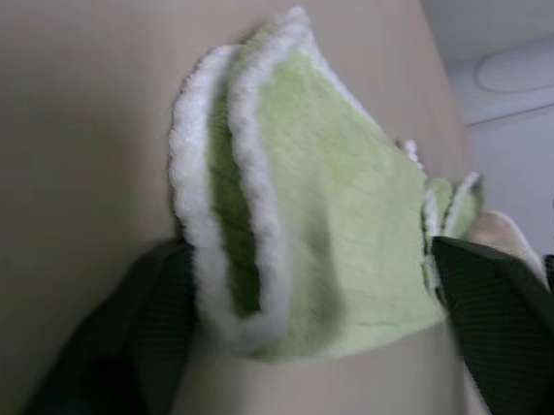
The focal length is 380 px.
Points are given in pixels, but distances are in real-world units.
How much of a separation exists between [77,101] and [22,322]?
0.04 m

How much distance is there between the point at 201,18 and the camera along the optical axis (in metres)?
0.11

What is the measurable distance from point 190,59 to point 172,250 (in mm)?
56

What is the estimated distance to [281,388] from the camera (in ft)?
0.37

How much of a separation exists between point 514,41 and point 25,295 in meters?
1.06

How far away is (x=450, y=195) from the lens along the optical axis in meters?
0.31

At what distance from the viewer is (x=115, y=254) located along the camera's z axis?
7.8 centimetres

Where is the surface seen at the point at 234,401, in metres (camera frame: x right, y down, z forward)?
(-0.011, 0.049, 0.094)

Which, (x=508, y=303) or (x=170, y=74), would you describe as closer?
(x=508, y=303)

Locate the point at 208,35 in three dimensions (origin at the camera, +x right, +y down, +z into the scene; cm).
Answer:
(-2.0, -5.1, 11.3)

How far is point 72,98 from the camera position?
7.6 cm

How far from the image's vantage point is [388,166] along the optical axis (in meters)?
0.20

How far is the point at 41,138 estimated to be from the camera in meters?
0.07

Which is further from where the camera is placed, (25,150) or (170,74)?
(170,74)

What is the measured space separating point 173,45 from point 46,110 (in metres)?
0.04

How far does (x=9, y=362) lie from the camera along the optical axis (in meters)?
0.06

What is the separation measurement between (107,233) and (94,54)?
39 mm

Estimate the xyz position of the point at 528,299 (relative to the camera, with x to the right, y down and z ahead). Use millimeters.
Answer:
(44, 16, 66)

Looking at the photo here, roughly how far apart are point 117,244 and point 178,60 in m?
0.05

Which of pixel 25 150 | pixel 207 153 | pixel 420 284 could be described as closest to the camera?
pixel 25 150

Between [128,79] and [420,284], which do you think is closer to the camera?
[128,79]

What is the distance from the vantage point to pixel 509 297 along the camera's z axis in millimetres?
71

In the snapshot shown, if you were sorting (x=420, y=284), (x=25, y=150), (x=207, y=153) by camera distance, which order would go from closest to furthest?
(x=25, y=150) → (x=207, y=153) → (x=420, y=284)
